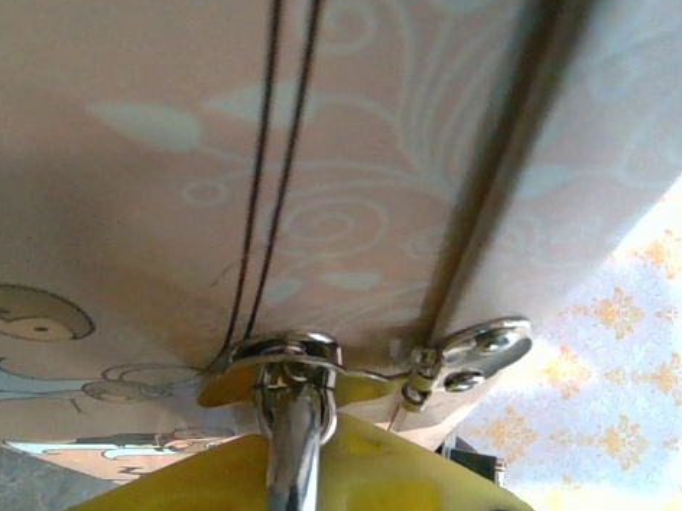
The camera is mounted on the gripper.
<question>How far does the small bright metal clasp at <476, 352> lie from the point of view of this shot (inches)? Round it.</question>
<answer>About 3 in.</answer>
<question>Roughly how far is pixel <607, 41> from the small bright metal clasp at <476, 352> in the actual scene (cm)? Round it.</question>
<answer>About 4 cm.</answer>
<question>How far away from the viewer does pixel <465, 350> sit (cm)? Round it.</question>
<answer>About 7 cm.</answer>
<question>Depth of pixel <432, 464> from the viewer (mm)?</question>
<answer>About 74 mm.</answer>
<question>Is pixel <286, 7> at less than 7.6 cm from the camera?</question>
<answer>Yes.</answer>
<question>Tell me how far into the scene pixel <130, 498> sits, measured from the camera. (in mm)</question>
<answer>About 66 mm.</answer>
